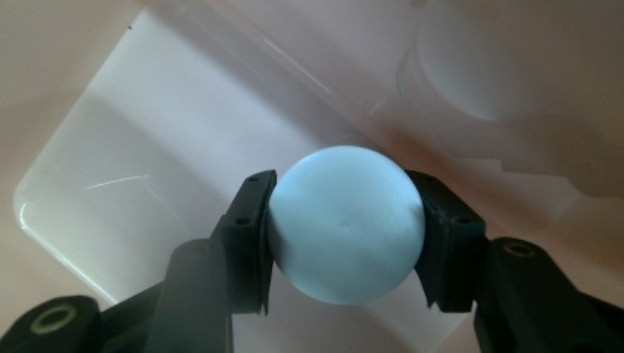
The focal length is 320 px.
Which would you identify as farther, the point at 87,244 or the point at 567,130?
the point at 87,244

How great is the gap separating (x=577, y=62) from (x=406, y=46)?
71mm

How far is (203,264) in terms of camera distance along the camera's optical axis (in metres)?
0.065

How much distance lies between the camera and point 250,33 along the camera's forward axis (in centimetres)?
13.9

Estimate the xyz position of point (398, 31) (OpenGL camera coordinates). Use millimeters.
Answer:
(37, 62, -136)

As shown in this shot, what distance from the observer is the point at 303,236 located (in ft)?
0.270

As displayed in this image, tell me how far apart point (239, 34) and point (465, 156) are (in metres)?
0.113

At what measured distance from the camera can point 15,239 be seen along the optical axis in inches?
6.26

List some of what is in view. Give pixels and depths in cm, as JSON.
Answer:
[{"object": "pale blue ball", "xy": [346, 221], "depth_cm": 8.2}]

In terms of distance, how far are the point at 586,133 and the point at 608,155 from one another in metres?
0.014

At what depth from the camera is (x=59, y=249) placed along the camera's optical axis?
15.8cm

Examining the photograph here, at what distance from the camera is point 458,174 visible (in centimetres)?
14.1

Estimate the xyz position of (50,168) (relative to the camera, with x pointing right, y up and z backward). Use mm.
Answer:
(-126, 4, -153)

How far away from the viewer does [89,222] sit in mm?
155

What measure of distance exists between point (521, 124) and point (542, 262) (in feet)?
0.307

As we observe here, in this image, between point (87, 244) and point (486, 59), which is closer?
point (486, 59)

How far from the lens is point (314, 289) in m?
0.082
